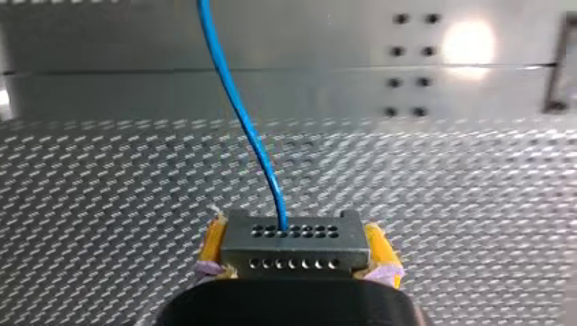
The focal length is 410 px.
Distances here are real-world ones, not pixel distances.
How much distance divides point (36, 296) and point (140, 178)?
0.735 feet

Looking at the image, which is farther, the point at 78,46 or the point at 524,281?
the point at 524,281

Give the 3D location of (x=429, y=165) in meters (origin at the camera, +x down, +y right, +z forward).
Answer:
(-0.010, 0.153, 0.450)

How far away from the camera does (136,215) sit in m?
0.482

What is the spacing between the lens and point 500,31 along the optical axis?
1.318ft

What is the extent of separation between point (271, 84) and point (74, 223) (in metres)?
0.288

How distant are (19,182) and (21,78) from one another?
0.398ft

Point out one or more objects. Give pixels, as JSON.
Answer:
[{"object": "connector", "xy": [295, 234]}]

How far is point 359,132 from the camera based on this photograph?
0.441 metres

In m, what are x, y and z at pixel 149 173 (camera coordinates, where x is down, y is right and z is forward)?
(-0.001, -0.160, 0.464)

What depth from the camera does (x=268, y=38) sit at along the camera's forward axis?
1.350ft

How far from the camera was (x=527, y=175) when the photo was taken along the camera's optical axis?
1.485 ft

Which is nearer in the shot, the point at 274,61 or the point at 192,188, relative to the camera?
the point at 274,61

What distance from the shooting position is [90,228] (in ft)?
1.607

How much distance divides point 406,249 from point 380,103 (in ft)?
0.584

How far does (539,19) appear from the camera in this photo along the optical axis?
0.397 m

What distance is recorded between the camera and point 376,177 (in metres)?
0.457
